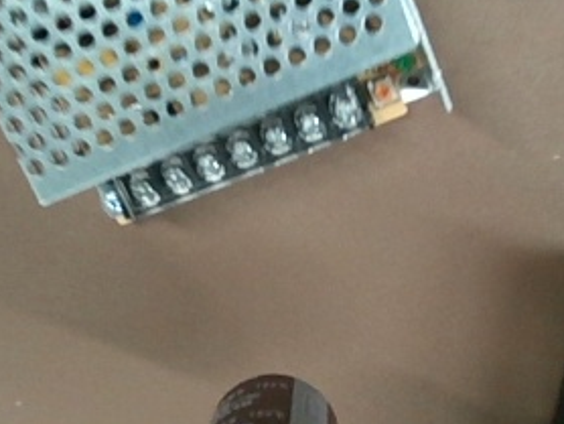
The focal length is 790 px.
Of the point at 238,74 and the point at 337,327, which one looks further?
the point at 337,327

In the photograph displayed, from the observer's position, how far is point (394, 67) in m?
0.176

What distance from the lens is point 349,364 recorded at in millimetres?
231

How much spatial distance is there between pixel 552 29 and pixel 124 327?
14.6 centimetres

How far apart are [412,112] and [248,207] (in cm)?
5.2

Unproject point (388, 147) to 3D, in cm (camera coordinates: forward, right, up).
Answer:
(21.2, 2.9, 1.8)

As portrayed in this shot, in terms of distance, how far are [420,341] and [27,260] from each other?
0.117m

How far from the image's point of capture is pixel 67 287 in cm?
23.3

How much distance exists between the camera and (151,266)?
9.00 inches

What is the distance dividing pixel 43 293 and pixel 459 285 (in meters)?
0.121

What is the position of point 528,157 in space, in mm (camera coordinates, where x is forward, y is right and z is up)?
(209, 66, 15)

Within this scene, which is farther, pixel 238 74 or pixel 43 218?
pixel 43 218

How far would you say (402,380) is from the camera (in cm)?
23.1

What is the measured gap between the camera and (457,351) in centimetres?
22.7

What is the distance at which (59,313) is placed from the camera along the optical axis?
0.236 m

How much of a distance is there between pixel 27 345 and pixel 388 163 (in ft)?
0.398

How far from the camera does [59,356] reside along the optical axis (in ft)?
0.786

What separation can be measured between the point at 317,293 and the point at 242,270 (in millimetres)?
22

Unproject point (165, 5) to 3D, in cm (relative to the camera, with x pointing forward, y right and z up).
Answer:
(16.9, -2.5, 4.4)

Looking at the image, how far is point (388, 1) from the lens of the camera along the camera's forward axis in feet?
0.536

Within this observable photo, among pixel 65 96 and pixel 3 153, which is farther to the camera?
pixel 3 153
